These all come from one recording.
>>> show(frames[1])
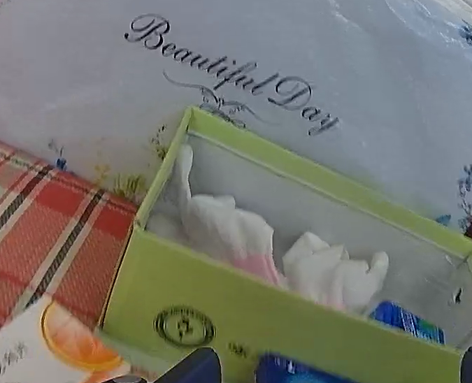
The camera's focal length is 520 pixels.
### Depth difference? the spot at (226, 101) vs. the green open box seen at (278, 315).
roughly 0.113 m

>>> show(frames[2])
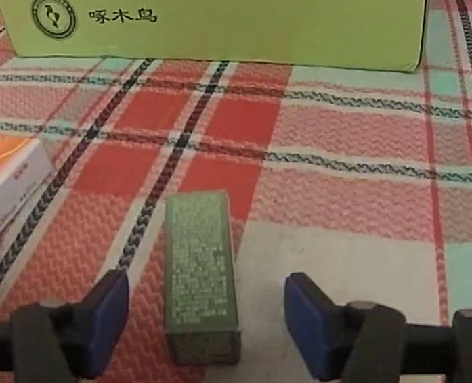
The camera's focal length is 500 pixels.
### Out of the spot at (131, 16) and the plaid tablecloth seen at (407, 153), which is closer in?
the plaid tablecloth seen at (407, 153)

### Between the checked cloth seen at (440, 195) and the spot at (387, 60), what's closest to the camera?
the checked cloth seen at (440, 195)

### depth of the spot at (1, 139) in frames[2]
roughly 0.227 m

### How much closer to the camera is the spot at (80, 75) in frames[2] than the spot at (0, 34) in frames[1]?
0.069 m

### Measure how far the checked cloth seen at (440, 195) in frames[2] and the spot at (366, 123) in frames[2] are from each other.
roughly 0.058 m

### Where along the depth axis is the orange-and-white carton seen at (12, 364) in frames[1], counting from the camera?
roughly 0.236 m

